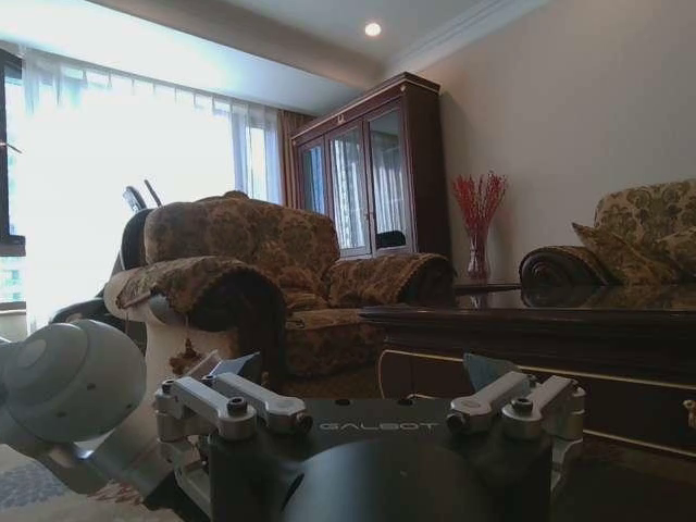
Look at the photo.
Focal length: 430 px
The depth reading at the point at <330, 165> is 3.95 metres.
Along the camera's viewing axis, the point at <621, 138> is 2.49 metres out.
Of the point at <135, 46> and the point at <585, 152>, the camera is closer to the point at <585, 152>.
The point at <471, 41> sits 3.24 metres from the camera.
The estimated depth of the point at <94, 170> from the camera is 3.27 metres.
